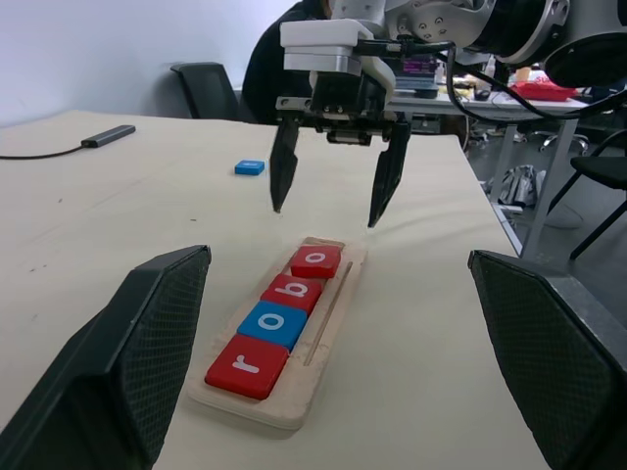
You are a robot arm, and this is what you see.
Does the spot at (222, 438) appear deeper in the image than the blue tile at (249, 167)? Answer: no
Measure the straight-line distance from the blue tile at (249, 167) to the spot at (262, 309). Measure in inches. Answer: 12.1
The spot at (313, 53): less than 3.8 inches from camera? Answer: no
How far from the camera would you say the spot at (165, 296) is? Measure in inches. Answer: 2.9
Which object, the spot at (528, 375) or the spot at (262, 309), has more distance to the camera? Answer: spot at (262, 309)
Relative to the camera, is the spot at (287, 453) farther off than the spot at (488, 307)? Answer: yes
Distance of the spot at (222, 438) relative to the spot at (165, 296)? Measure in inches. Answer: 5.7
